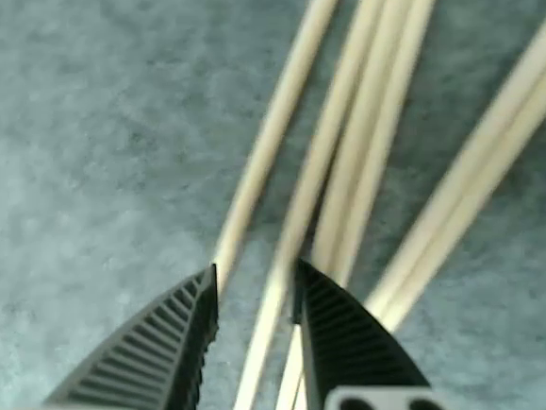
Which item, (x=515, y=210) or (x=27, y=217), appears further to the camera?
(x=27, y=217)

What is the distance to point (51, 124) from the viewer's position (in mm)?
149

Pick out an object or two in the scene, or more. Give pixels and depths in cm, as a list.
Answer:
- grey desk (76, 125): 14.6 cm

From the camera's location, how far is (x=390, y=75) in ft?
0.375

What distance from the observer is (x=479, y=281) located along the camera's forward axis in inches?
4.73

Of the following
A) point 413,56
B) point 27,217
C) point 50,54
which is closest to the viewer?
point 413,56

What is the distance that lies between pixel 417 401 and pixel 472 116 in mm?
74

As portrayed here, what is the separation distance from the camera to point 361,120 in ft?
0.390

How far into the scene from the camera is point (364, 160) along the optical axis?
0.122 metres

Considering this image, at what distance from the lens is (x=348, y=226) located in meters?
0.127

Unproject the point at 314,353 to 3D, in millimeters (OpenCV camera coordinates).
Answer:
(9, 32, 91)

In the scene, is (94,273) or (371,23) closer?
(371,23)

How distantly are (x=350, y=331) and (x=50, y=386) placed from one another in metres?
0.152

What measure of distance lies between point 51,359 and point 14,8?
0.135 m

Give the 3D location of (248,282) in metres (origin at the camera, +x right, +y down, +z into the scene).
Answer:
(-0.008, 0.026, 0.142)

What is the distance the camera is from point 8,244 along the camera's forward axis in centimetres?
16.9

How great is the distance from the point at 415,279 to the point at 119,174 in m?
0.101

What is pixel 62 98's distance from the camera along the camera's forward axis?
0.145 m
